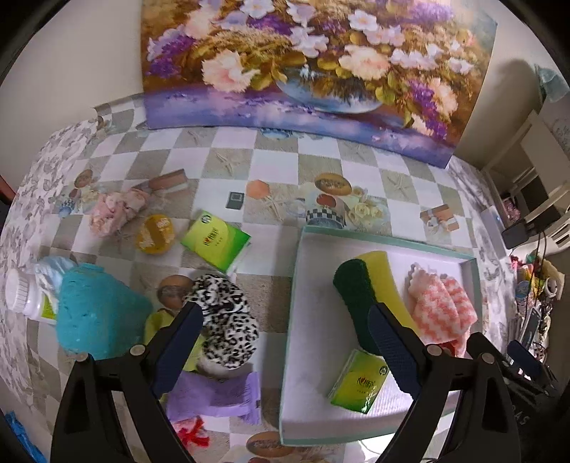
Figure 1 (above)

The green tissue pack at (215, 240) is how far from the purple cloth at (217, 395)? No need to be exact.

Approximately 16 cm.

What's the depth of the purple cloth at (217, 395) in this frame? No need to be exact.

Somewhere near 16 cm.

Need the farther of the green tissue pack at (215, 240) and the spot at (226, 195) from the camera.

It's the spot at (226, 195).

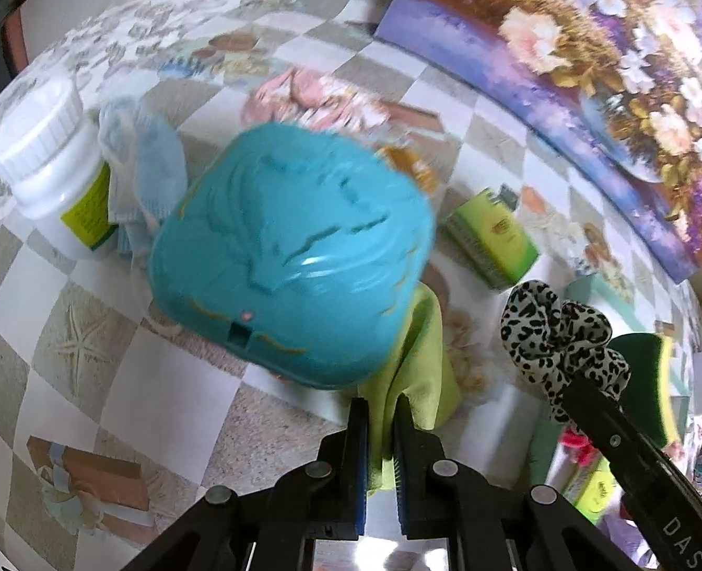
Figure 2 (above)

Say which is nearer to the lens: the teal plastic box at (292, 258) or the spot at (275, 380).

Going with the teal plastic box at (292, 258).

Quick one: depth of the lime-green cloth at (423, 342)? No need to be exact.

Somewhere near 12 cm.

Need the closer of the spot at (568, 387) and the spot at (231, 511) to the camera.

Going with the spot at (231, 511).

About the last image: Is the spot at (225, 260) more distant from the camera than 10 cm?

no

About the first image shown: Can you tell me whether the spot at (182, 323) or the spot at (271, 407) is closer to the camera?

Pretty sure it's the spot at (182, 323).

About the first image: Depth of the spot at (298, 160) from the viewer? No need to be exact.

Roughly 30 cm.

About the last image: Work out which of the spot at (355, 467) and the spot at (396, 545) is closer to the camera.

The spot at (355, 467).

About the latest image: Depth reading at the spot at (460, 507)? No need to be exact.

Estimated at 6 cm.

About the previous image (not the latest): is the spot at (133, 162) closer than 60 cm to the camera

yes

